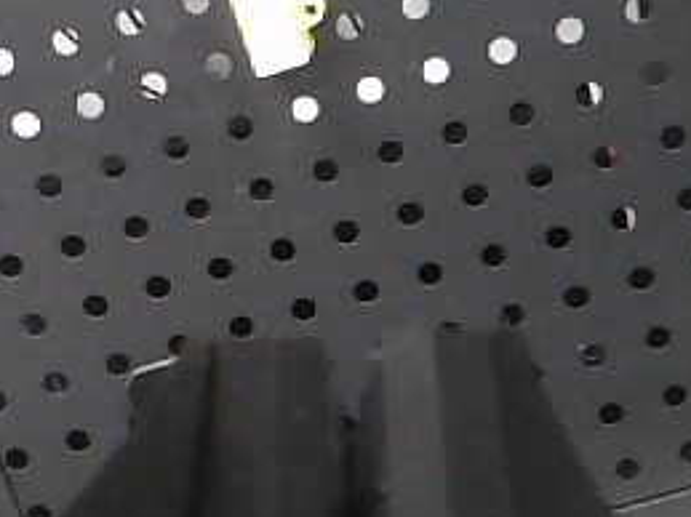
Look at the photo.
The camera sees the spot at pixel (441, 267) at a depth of 30.7 centimeters.
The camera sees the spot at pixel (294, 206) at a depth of 30.1 centimeters.
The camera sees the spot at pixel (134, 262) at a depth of 30.6 centimeters.
